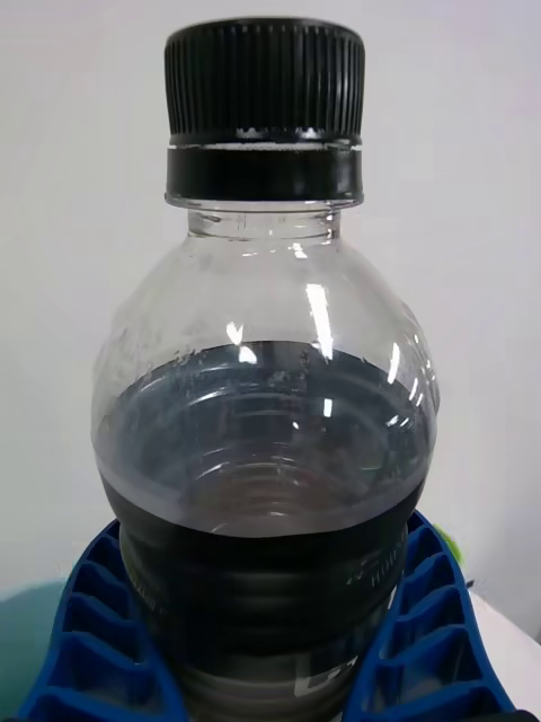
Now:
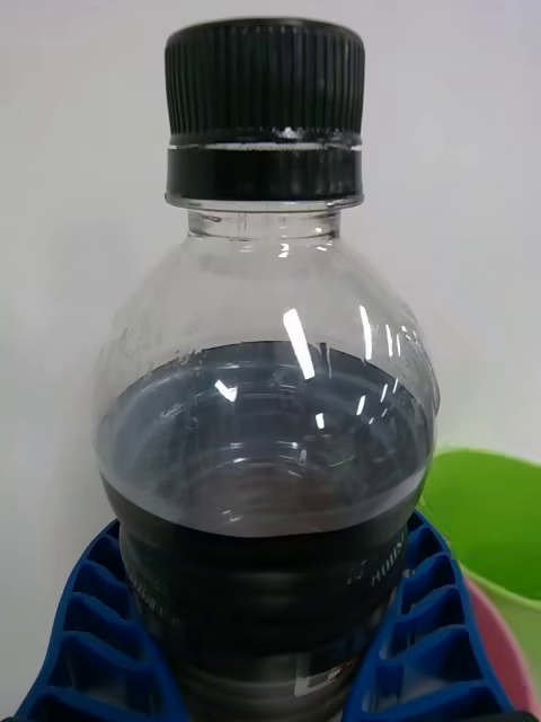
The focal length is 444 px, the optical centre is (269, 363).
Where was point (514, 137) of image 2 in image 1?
[424, 325]
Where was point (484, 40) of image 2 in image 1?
[409, 282]
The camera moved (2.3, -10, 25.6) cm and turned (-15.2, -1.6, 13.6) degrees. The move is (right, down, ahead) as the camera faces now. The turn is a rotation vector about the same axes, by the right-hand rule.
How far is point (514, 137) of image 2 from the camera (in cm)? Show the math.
Same point in image 1: (424, 325)
Lens distortion: small
With the camera's turn undone = (424, 325) rotated by (15.2, 1.6, -13.6) degrees = (421, 159)
Disparity in x = 421 - 514 = -93 px
Pixels from centre = 421 - 269 = 152 px
Depth = (focal length * move right - pixels from centre * move ahead) / disparity = (444 * 2.3 - 152 * 25.6) / (-93) = (1021.2 - 3891.2) / (-93) = -2870 / (-93) = 30.9 cm
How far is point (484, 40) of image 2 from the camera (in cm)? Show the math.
Same point in image 1: (409, 282)
Lens distortion: small
With the camera's turn undone = (409, 282) rotated by (15.2, 1.6, -13.6) degrees = (397, 113)
Disparity in x = 397 - 484 = -87 px
Pixels from centre = 397 - 269 = 128 px
Depth = (focal length * move right - pixels from centre * move ahead) / disparity = (444 * 2.3 - 128 * 25.6) / (-87) = (1021.2 - 3276.8) / (-87) = -2255.6 / (-87) = 25.9 cm
